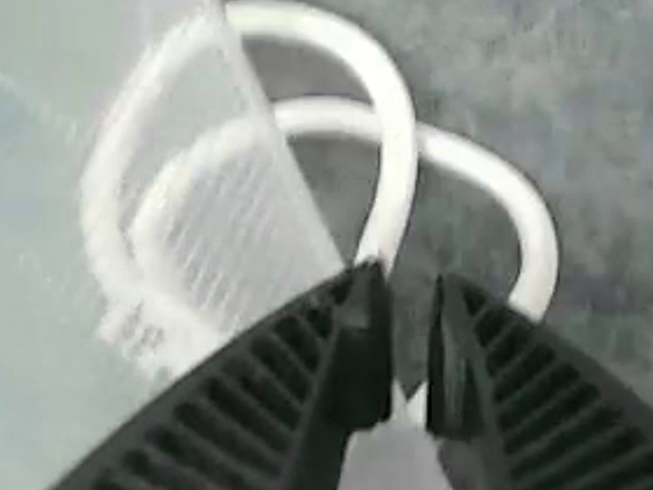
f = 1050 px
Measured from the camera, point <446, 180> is 17.1 cm away.
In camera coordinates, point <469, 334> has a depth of 11.7 cm.
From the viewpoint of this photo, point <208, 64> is 16.8 cm away.
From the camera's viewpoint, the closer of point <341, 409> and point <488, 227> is point <341, 409>.
